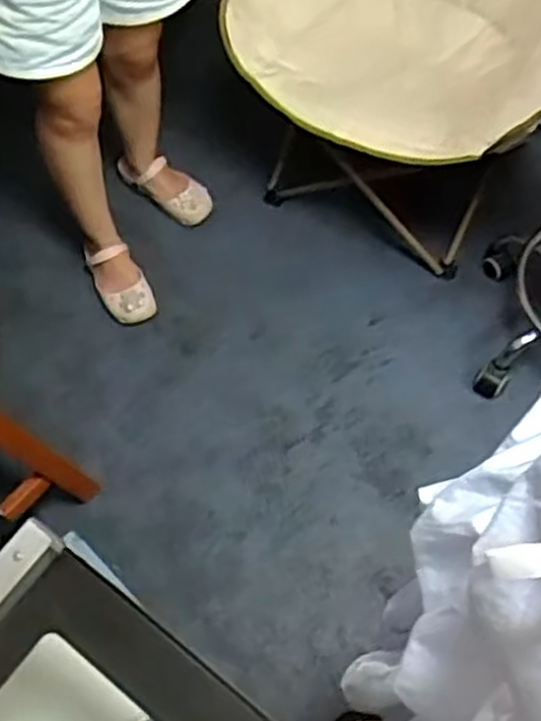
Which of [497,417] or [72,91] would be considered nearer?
[72,91]

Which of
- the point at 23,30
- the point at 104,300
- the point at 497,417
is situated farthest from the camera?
the point at 104,300

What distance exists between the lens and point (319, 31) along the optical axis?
157.8 centimetres

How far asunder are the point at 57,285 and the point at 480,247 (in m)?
0.953

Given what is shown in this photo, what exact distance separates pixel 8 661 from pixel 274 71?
3.955ft

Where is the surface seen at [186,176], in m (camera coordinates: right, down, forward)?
(-0.193, -0.420, 1.828)

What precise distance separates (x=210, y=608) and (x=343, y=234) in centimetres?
85.4

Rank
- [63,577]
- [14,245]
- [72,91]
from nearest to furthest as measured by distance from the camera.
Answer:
[63,577]
[72,91]
[14,245]

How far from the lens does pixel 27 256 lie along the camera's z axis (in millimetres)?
1891

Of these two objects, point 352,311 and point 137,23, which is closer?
point 137,23

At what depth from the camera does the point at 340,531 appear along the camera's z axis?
1430 millimetres

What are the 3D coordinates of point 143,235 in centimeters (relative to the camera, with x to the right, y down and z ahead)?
(-28.1, -27.6, 176.6)

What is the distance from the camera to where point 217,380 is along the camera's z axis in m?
1.611

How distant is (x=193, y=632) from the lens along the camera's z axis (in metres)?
1.302

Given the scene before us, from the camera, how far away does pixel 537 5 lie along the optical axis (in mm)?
1536

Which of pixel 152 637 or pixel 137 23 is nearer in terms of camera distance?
pixel 152 637

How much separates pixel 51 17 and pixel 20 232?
74.1cm

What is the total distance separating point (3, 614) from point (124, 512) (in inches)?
32.29

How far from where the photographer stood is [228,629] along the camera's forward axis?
131.6cm

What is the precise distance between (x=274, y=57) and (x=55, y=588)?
3.855 ft

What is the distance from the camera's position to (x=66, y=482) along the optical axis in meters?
1.445

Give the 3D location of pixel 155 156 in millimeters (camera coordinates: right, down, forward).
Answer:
(-261, -462, 1822)

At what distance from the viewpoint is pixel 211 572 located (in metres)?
1.375
